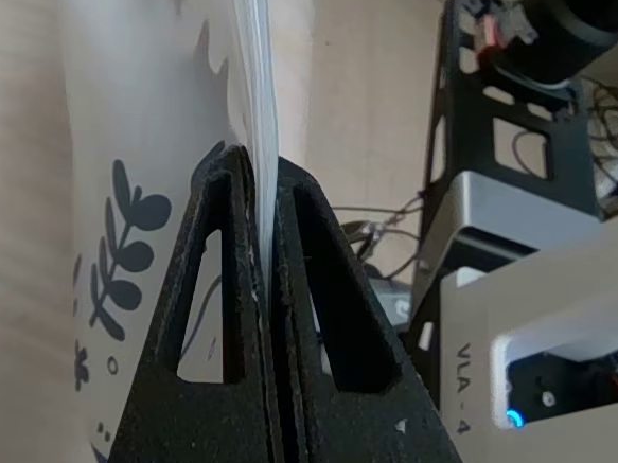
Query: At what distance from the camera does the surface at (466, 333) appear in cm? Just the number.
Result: 50.9
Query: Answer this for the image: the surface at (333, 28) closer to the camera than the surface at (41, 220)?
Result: no
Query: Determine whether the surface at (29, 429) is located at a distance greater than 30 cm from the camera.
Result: no
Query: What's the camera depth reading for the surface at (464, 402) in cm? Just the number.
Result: 48.8
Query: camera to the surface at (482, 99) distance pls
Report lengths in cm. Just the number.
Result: 63.8
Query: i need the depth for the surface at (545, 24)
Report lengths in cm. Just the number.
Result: 60.7
